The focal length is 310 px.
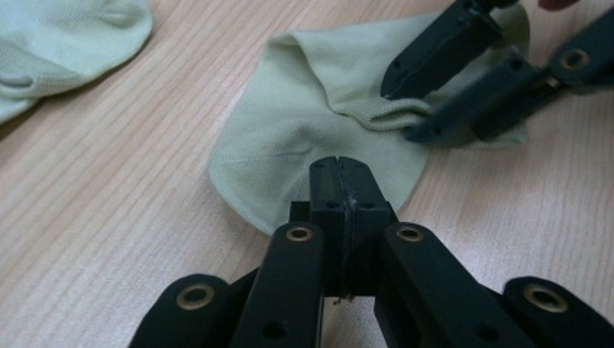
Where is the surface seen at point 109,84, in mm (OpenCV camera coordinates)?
(-86, -39, 136)

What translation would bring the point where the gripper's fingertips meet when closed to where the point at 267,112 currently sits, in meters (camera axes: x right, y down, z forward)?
(-0.025, -0.029, 0.001)

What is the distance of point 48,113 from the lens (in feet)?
0.42

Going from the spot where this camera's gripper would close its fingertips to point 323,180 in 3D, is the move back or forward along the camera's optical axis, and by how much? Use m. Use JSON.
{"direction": "back", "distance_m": 0.028}

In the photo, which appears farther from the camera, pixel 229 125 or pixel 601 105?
pixel 601 105

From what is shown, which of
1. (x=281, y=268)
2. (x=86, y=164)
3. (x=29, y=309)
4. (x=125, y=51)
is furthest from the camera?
(x=125, y=51)

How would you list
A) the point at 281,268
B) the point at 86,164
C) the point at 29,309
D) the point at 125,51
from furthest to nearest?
1. the point at 125,51
2. the point at 86,164
3. the point at 29,309
4. the point at 281,268

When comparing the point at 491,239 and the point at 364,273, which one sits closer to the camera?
the point at 364,273

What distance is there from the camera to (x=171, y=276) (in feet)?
0.33

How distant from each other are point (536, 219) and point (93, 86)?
0.605ft

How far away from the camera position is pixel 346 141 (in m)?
0.11

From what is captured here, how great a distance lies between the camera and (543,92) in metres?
0.08

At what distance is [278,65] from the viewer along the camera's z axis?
0.13 m

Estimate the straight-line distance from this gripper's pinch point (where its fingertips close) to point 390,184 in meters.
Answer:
0.02

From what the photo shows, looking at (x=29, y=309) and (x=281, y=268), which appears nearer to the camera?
(x=281, y=268)

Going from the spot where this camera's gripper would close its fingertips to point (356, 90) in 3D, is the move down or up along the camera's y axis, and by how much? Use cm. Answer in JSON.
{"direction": "up", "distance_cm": 3.8}

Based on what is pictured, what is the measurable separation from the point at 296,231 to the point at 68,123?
115mm

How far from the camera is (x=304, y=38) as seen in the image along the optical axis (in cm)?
11.6

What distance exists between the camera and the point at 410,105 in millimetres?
107

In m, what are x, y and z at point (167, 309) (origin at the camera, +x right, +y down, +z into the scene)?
(-0.023, 0.023, 0.052)

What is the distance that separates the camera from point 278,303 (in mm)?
51

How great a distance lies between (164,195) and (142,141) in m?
0.03

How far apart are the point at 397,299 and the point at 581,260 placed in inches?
3.29

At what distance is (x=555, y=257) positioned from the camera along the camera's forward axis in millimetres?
104

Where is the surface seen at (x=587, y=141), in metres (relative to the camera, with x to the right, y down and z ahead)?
(0.114, -0.013, 0.126)

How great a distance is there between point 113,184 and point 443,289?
113 mm

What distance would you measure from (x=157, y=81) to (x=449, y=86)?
0.13 metres
